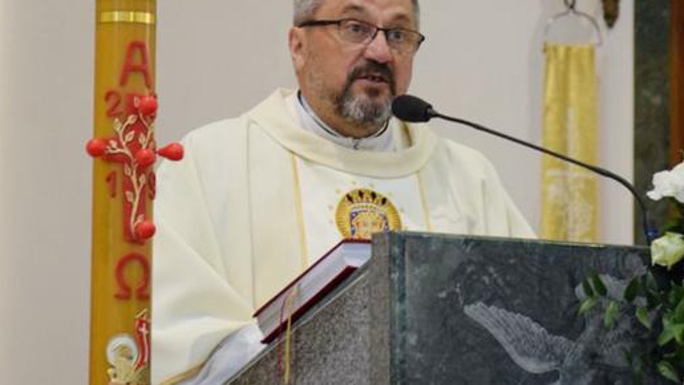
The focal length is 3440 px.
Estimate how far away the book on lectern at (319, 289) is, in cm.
648.4
